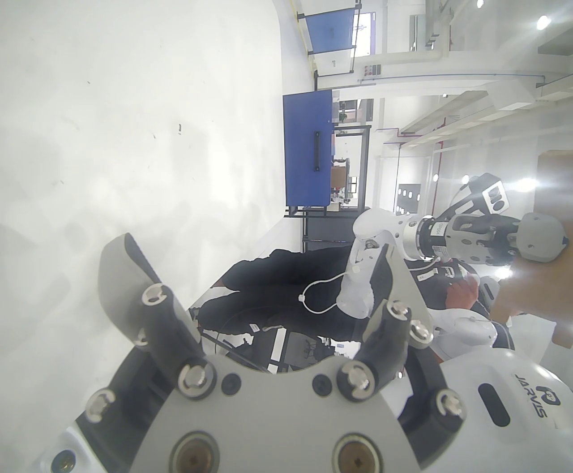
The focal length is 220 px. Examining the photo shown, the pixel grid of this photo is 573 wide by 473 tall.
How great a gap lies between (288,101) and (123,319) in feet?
2.79

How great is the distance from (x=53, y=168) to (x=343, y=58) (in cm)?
653.9

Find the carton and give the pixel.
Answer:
[532, 287]

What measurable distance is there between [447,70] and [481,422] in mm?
7000

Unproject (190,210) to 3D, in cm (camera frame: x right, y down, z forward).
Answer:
(-10.8, -3.1, 26.1)

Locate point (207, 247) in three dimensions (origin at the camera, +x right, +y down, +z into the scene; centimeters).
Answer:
(-10.0, 1.6, 30.2)

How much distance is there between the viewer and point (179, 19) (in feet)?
0.73

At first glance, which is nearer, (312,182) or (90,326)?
(90,326)

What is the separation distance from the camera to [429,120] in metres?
6.38

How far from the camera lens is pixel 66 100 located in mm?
130

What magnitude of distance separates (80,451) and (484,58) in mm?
7778

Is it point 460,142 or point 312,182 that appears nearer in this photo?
point 312,182

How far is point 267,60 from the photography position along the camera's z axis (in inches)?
20.18

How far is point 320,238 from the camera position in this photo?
5.02m

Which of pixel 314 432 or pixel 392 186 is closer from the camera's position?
pixel 314 432

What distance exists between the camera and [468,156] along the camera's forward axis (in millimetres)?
5954

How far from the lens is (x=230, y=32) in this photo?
33.5cm

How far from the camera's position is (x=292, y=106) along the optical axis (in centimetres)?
74.8
